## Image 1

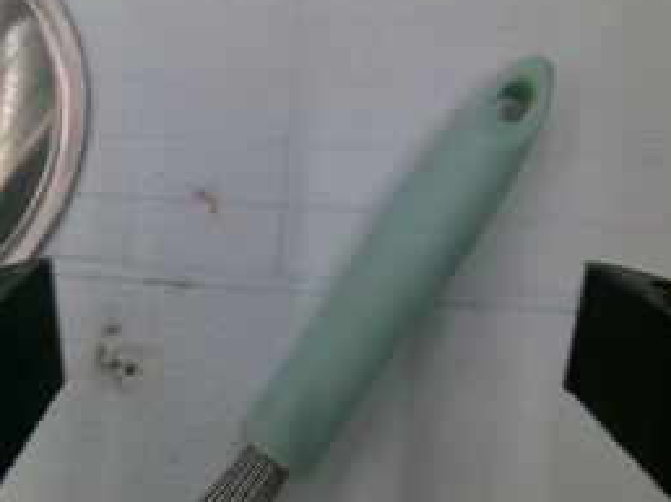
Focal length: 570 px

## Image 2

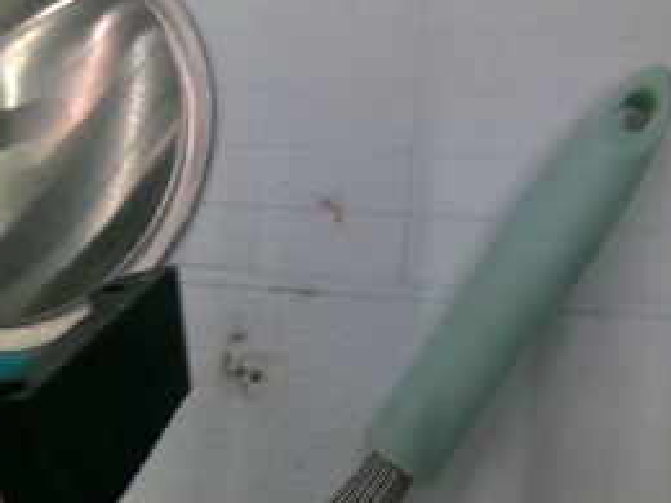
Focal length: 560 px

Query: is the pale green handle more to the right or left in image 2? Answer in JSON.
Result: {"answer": "right"}
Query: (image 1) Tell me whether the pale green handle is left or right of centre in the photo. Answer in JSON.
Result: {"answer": "right"}
